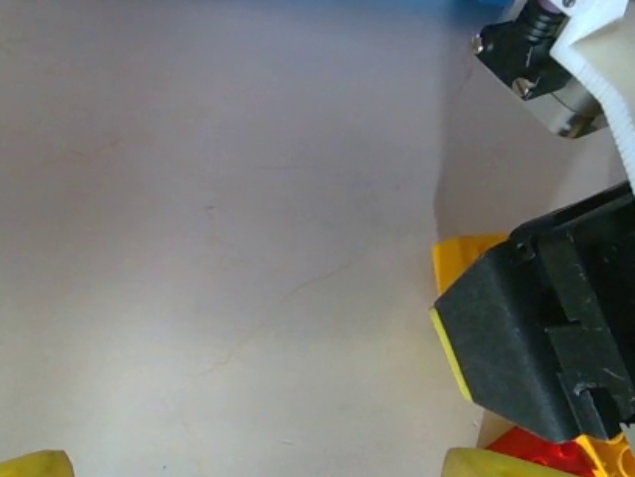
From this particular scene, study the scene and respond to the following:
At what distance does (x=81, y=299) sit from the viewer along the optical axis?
0.202m

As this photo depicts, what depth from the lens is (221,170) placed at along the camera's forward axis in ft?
0.770

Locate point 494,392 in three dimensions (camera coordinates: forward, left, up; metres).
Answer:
(0.201, -0.056, -0.049)

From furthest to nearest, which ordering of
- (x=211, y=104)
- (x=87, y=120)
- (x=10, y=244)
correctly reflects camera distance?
(x=211, y=104) → (x=87, y=120) → (x=10, y=244)

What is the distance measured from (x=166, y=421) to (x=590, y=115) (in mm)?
161

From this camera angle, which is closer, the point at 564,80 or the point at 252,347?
the point at 564,80

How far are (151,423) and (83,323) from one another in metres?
0.041

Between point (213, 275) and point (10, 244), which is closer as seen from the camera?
point (10, 244)

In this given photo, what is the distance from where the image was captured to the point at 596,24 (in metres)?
0.166

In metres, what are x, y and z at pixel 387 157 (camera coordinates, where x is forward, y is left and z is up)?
(0.266, -0.029, 0.034)

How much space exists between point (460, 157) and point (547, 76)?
0.347 ft

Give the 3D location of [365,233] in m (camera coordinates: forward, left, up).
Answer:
(0.252, -0.019, 0.002)

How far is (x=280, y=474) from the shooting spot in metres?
0.214

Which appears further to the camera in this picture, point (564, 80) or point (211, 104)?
point (211, 104)

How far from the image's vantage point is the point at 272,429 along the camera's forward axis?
21.7cm

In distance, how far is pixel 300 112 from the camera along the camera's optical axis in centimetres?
25.5

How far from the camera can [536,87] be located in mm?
179

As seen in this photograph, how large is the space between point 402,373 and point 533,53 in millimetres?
126

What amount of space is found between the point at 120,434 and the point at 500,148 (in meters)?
0.206

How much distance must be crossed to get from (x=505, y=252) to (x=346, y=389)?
0.279ft

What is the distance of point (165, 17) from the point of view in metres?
0.242

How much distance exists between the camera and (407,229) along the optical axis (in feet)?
0.856

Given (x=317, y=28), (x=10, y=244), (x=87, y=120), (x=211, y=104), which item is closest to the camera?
(x=10, y=244)
